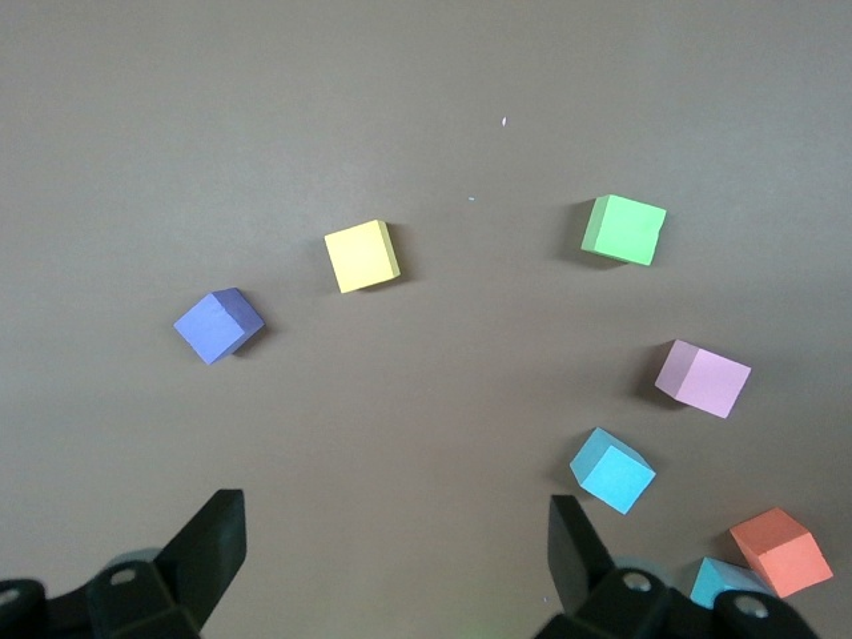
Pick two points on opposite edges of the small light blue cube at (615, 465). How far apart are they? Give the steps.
True size ≈ 6.6 cm
Edges: (595, 494), (629, 446)
Size in the image = √((629 − 595)² + (494 − 446)²) = 59 px
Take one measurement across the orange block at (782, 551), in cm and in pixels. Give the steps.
True size ≈ 7.3 cm
Edges: (752, 567), (812, 536)
Size in the image = √((812 − 752)² + (567 − 536)²) = 68 px
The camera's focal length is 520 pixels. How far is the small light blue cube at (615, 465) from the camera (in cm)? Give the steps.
Distance from the camera = focal length × true size / size in the image = 520 × 6.6 / 59 = 58.2 cm
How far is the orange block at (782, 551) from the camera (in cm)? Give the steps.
Distance from the camera = focal length × true size / size in the image = 520 × 7.3 / 68 = 55.8 cm
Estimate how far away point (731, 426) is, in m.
0.612
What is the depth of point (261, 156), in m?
0.594
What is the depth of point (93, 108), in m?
0.597
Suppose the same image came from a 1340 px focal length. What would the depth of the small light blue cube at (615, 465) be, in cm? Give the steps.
Distance from the camera = focal length × true size / size in the image = 1340 × 6.6 / 59 = 149.9 cm
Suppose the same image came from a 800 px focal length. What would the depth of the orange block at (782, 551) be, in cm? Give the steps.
Distance from the camera = focal length × true size / size in the image = 800 × 7.3 / 68 = 85.9 cm
